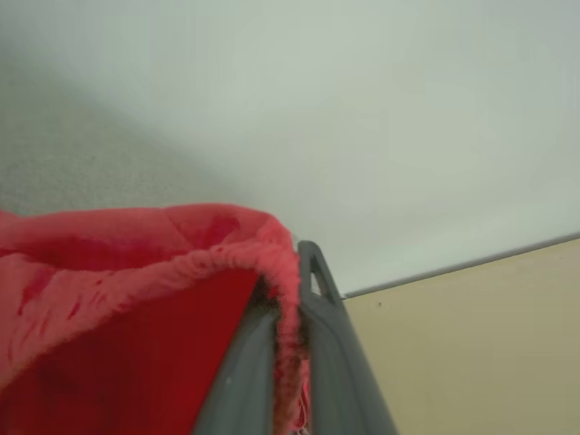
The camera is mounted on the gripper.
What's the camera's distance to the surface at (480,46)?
43.0 centimeters.
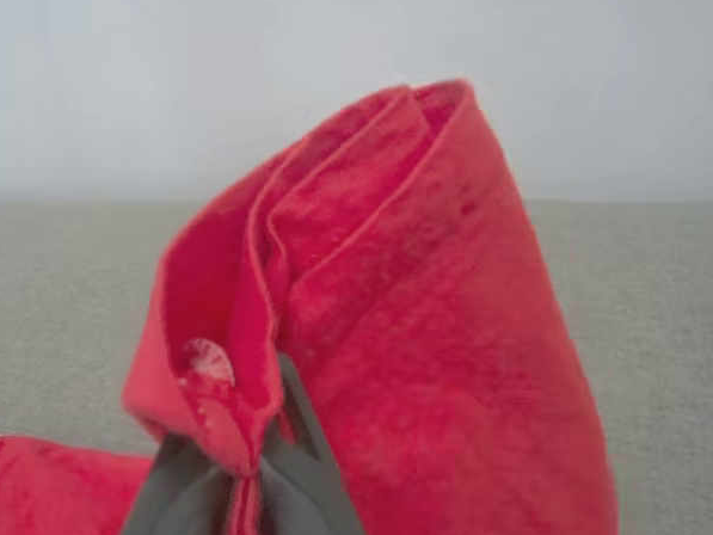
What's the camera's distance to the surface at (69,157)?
63.0 centimeters.
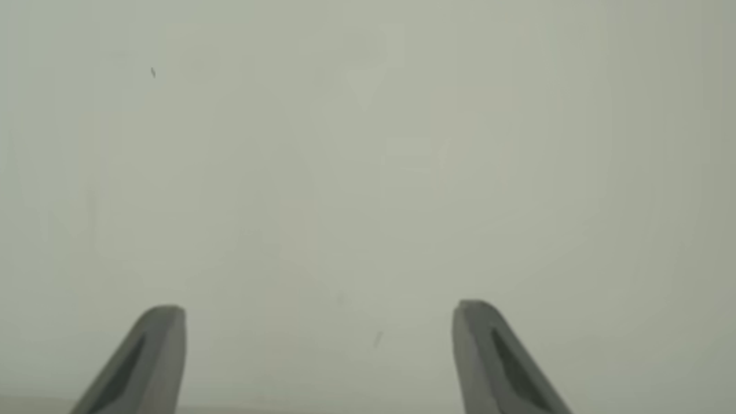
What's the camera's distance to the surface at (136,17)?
59.3 centimeters.
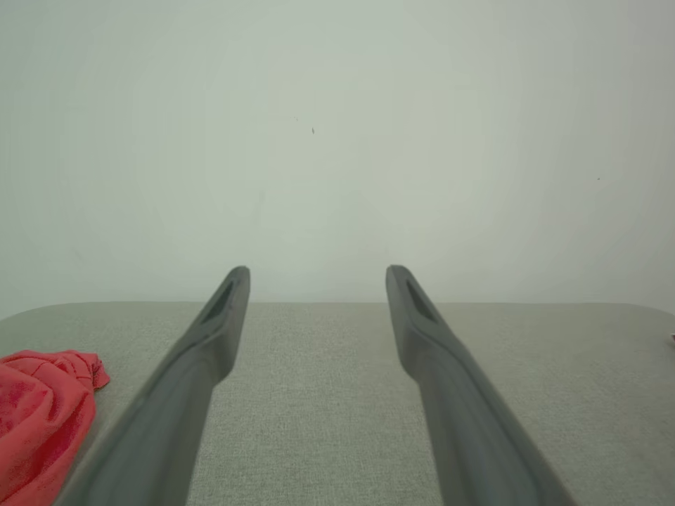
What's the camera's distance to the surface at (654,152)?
68.0 centimeters.
